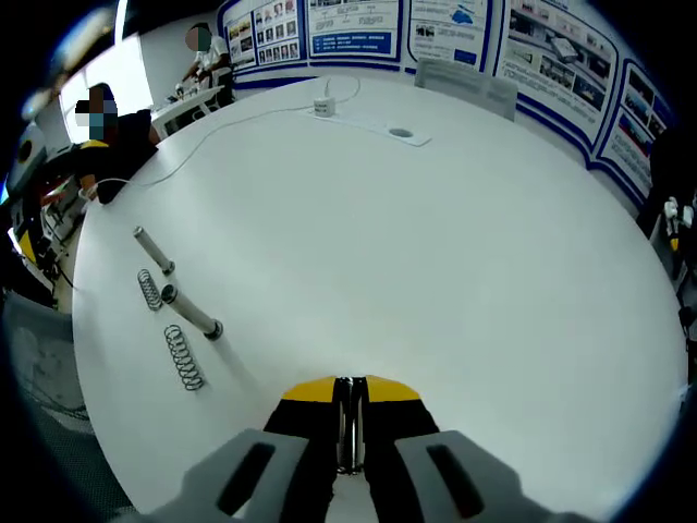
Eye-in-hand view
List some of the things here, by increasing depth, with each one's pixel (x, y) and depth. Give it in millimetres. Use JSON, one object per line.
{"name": "metal spring", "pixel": [187, 371], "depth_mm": 121}
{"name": "white power strip", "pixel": [403, 134], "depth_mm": 332}
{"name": "white power adapter", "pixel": [325, 107], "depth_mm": 362}

